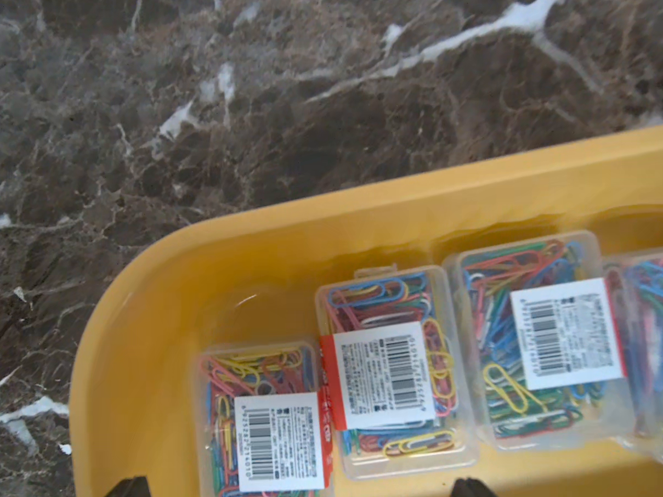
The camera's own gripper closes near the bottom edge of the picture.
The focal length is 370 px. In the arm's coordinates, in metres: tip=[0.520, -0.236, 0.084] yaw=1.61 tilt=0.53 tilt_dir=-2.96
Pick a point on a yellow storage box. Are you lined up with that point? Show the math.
Yellow storage box: at (143, 325)
Where the gripper would land: (308, 439)
Offset right in the image ≈ -0.051 m
Offset up in the image ≈ 0.041 m
Image right, in the arm's axes = (cos(yaw), sin(yaw)) = (cos(1.61), sin(1.61)) = (-0.039, 0.999)
Image up, in the arm's axes = (-sin(yaw), cos(yaw)) = (-0.999, -0.039)
Move = offset right * image right + offset up * image up = -0.051 * (-0.039, 0.999) + 0.041 * (-0.999, -0.039) = (-0.039, -0.053) m
Goal = tip + move = (0.520, -0.236) + (-0.039, -0.053) = (0.481, -0.289) m
Length of the move = sqrt((-0.039)^2 + (-0.053)^2) = 0.066 m
Lined up (within 0.02 m)? 0.066 >= 0.02, so no
